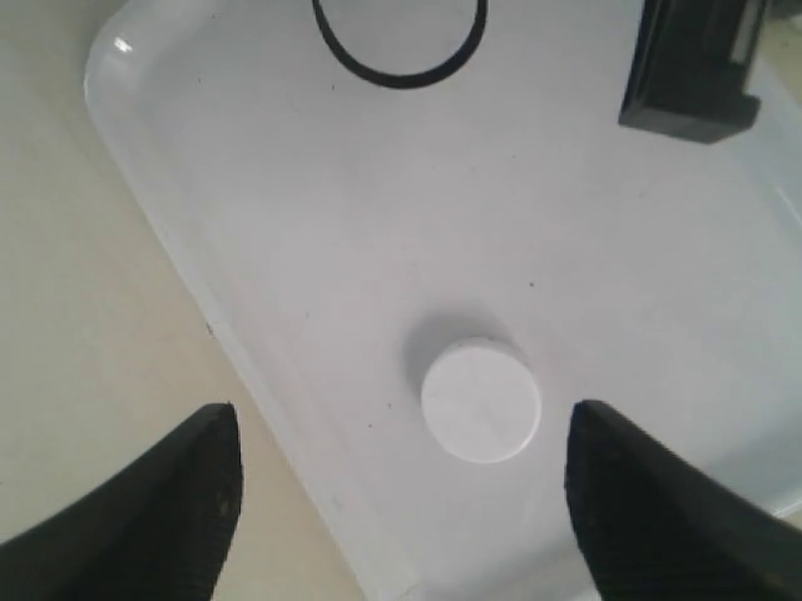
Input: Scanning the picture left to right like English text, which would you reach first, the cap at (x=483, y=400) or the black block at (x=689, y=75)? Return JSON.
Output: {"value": "the cap"}
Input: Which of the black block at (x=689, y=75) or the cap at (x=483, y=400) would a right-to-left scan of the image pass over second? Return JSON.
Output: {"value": "the cap"}
